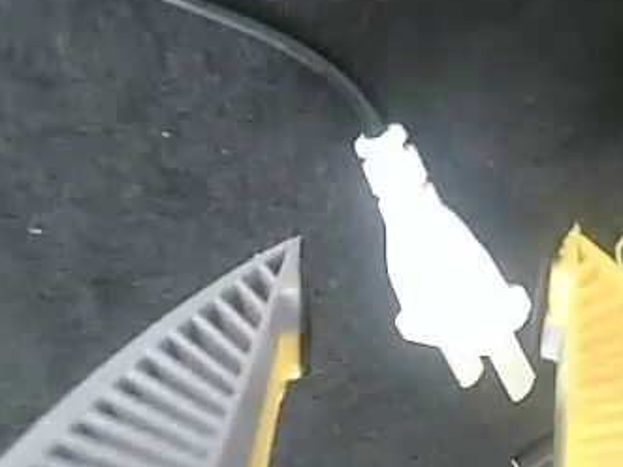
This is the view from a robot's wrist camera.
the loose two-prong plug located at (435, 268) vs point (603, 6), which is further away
loose two-prong plug located at (435, 268)
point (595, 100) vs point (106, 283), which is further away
point (106, 283)
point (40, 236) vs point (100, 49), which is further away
point (40, 236)
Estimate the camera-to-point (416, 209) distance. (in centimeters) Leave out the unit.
14.7
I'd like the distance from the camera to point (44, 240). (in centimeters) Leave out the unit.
15.5
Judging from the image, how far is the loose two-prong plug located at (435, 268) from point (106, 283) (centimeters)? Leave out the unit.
5.8
